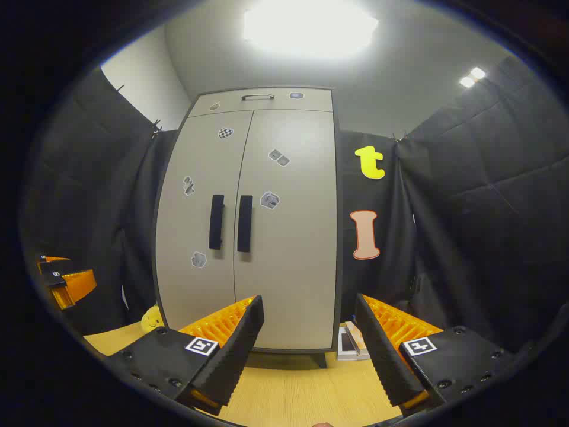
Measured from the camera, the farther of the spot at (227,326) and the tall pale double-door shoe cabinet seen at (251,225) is the tall pale double-door shoe cabinet seen at (251,225).
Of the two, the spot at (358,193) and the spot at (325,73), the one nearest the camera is the spot at (358,193).
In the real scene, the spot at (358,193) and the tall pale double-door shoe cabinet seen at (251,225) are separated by 87.1cm, point to point.
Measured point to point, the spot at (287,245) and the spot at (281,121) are 40.8cm apart.
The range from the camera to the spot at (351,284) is 98.2cm.
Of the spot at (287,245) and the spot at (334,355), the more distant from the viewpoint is the spot at (334,355).
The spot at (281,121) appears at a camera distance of 51.7cm.
